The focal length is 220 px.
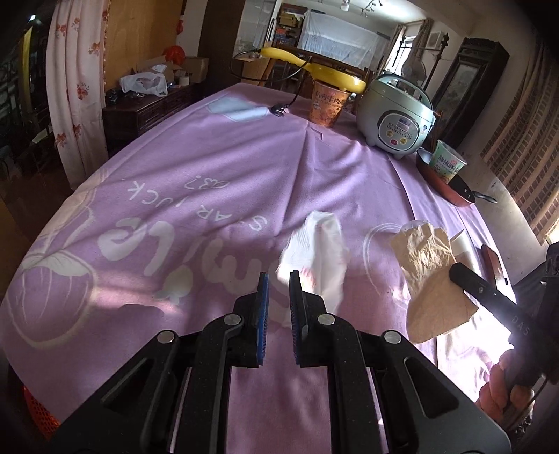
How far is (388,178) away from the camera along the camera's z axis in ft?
1.37

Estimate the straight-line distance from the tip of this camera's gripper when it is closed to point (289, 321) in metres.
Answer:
0.07

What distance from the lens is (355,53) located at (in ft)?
11.00

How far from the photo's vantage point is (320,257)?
20.3cm

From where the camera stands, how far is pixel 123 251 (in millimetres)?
176

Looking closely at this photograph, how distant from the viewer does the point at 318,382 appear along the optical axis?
146 millimetres

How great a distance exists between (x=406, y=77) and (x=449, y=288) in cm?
281.7

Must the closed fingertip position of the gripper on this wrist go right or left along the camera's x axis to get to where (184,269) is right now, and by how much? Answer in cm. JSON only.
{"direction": "left", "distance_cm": 8.9}

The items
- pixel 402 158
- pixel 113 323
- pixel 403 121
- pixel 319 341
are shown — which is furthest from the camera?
pixel 402 158

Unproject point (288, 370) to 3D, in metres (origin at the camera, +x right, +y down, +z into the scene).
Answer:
(0.006, 0.123, 0.149)

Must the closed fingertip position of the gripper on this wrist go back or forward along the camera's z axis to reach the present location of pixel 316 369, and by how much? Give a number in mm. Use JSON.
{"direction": "forward", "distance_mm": 23}

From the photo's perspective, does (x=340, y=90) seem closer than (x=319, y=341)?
No

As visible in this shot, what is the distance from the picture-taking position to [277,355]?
15.7 centimetres

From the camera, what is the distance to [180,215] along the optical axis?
0.23m

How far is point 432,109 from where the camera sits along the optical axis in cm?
43.1

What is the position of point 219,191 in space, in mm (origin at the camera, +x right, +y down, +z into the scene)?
(-78, -41, 265)

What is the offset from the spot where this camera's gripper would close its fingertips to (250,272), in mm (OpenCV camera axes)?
(-29, 13, 73)

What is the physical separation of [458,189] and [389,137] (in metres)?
0.36

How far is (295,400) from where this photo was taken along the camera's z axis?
0.13 m

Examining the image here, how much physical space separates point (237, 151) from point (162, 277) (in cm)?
23.8

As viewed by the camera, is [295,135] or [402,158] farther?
[402,158]

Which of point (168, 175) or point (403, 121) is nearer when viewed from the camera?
point (168, 175)

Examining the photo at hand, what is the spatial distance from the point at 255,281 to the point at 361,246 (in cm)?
14.7

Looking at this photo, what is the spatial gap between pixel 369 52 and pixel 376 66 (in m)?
0.37

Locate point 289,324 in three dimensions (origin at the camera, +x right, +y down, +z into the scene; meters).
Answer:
(0.008, 0.091, 0.178)

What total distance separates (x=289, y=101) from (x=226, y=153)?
390 millimetres

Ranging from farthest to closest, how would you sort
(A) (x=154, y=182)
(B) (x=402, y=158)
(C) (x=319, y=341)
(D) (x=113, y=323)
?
(B) (x=402, y=158)
(A) (x=154, y=182)
(D) (x=113, y=323)
(C) (x=319, y=341)
